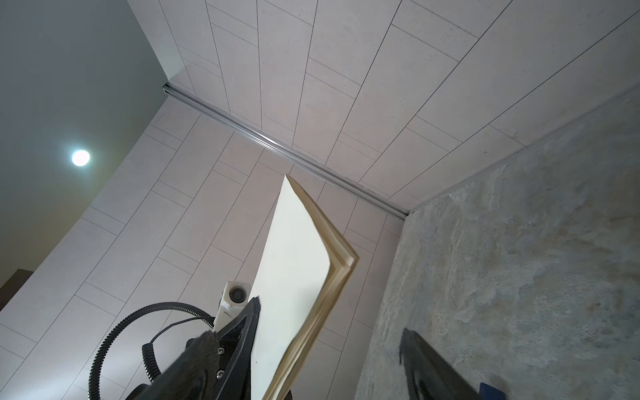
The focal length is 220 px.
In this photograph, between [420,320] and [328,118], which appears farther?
[328,118]

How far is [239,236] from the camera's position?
738 mm

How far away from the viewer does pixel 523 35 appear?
1.067 ft

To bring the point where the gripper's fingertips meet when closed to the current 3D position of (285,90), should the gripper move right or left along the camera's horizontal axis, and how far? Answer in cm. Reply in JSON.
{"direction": "left", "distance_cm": 6.0}

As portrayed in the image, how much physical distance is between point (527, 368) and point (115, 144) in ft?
3.428

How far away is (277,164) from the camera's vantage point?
0.818m

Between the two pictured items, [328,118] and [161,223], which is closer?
[328,118]

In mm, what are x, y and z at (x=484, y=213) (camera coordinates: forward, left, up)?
(443, -349, 4)

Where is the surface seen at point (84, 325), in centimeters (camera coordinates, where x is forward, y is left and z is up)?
(61.8, 61.7, -28.2)

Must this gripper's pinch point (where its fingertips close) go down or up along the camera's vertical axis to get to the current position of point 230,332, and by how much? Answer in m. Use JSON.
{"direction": "down", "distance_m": 0.052}

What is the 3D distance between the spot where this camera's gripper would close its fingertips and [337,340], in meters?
0.681

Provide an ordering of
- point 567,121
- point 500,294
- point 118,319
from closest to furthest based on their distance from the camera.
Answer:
1. point 500,294
2. point 567,121
3. point 118,319

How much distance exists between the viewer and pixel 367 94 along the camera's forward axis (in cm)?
51.0

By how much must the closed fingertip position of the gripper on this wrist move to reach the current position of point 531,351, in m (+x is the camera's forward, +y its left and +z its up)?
(0.182, -0.277, -0.105)

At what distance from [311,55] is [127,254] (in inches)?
28.70

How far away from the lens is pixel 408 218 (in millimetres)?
747

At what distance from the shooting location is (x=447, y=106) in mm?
453

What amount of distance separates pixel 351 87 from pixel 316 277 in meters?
0.516

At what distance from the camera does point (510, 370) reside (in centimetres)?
28.8

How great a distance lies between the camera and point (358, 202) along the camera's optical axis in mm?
827

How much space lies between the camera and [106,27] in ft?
1.846

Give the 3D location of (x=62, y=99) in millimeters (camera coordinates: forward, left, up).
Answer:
(535, 585, 261)

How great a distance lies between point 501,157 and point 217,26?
70.4 centimetres

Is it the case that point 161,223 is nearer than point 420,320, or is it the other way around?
point 420,320

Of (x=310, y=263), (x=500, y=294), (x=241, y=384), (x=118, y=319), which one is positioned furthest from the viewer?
(x=118, y=319)

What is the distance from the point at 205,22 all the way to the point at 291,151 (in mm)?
395

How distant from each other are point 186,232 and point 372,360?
2.130 feet
